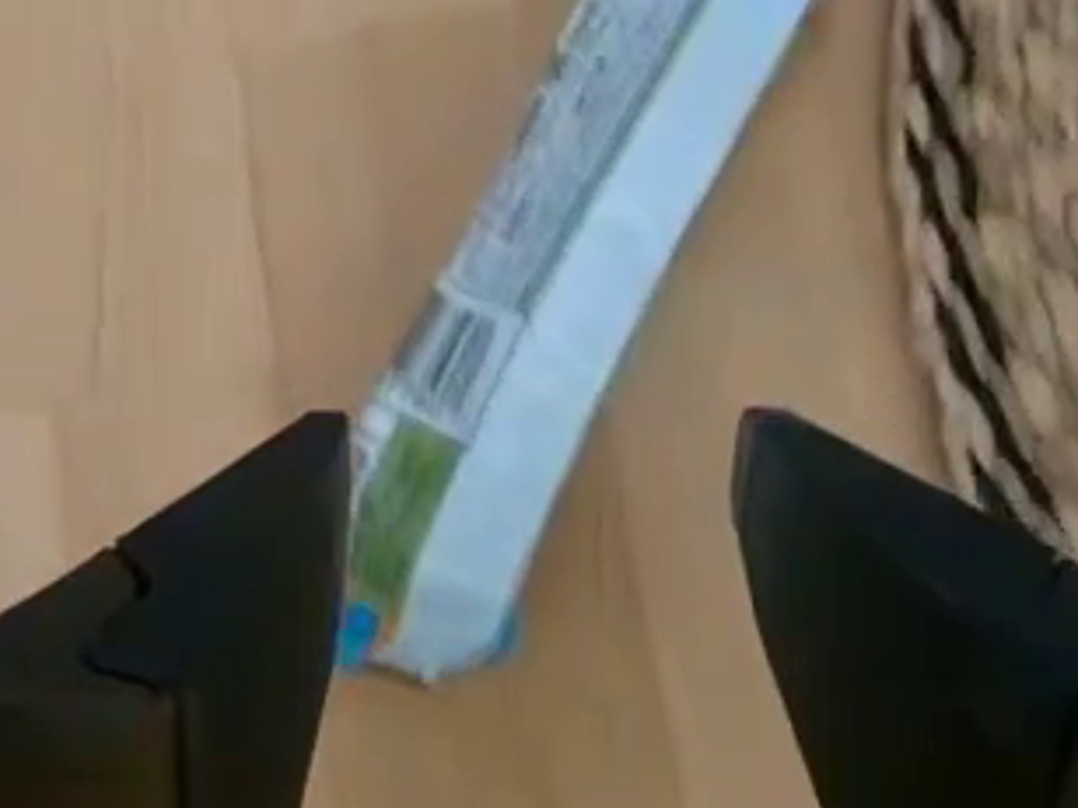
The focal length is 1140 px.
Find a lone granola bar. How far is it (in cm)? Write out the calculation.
Pixel: (582, 274)
Opposite edges: (458, 244), (635, 328)
Size in the image = sqrt((635 - 458)^2 + (328 - 244)^2) = 196 px
Physical size: about 2.6 cm
Depth = focal length * physical size / size in the image = 1140 * 2.6 / 196 = 15.1 cm
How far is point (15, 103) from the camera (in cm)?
17.9
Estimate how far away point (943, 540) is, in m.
0.077
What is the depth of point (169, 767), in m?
0.056
